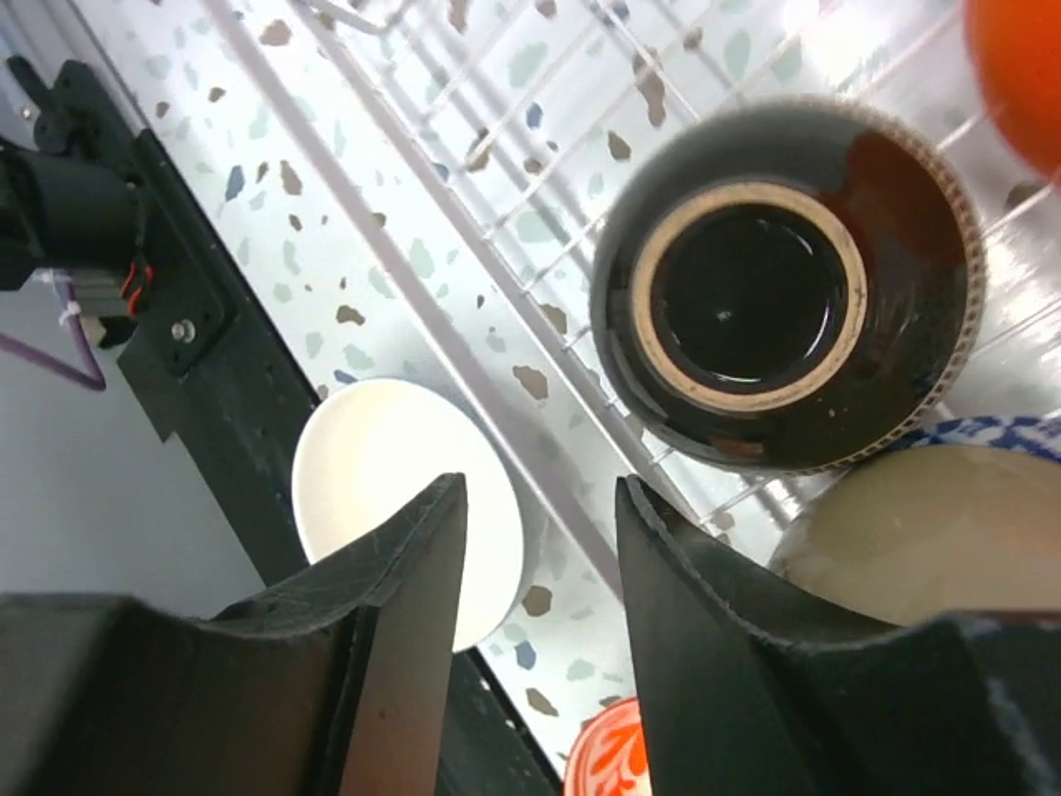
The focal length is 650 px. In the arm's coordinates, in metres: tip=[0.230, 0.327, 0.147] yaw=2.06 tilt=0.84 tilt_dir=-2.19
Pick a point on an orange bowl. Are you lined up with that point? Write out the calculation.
Orange bowl: pixel (1015, 33)
Spot straight below the gripper: (688, 407)
Offset right in the picture ~ 0.090 m
Offset up in the picture ~ 0.099 m
Picture right, in the arm's axes = (cos(yaw), sin(yaw)) = (cos(2.06), sin(2.06)) = (-0.470, 0.883)
Picture up, in the arm's axes = (-sin(yaw), cos(yaw)) = (-0.883, -0.470)
Move = offset right * picture right + offset up * picture up = 0.090 * (-0.470, 0.883) + 0.099 * (-0.883, -0.470) = (-0.130, 0.033) m
Target = tip + move = (0.230, 0.327) + (-0.130, 0.033) = (0.100, 0.360) m
Distance to move = sqrt((-0.130)**2 + 0.033**2) = 0.134 m
Lined up (within 0.02 m)? 0.134 >= 0.02, so no
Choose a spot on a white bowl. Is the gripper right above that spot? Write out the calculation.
White bowl: pixel (382, 438)
Spot straight below the gripper: (688, 407)
Offset right in the picture ~ -0.135 m
Offset up in the picture ~ -0.020 m
Picture right, in the arm's axes = (cos(yaw), sin(yaw)) = (cos(2.06), sin(2.06)) = (-0.470, 0.883)
Picture up, in the arm's axes = (-sin(yaw), cos(yaw)) = (-0.883, -0.470)
Move = offset right * picture right + offset up * picture up = -0.135 * (-0.470, 0.883) + (-0.020) * (-0.883, -0.470) = (0.081, -0.110) m
Target = tip + move = (0.230, 0.327) + (0.081, -0.110) = (0.311, 0.217) m
Distance to move = sqrt(0.081**2 + (-0.110)**2) = 0.137 m
Lined up (within 0.02 m)? 0.137 >= 0.02, so no
